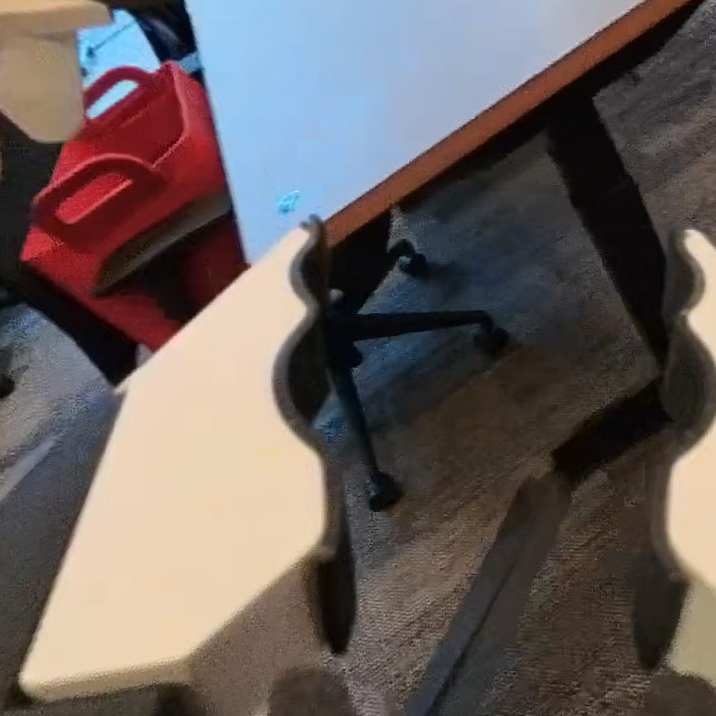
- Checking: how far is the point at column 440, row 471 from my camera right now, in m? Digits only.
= 1.49
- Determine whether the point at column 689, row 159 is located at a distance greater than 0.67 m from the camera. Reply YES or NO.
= YES.
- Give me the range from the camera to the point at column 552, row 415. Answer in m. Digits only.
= 1.40
